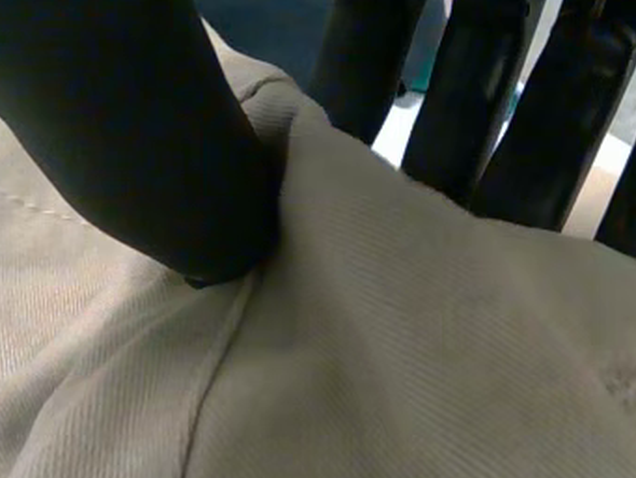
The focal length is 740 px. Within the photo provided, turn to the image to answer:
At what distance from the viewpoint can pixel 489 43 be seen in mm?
128

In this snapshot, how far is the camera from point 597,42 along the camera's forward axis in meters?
0.12

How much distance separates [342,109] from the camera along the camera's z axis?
0.461 ft

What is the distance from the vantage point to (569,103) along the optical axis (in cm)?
11.8

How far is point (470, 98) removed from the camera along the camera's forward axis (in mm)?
129

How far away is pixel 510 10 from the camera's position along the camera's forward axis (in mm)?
127

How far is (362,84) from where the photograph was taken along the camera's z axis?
0.457 ft

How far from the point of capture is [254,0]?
0.40 meters

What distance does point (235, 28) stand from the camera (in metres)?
0.39
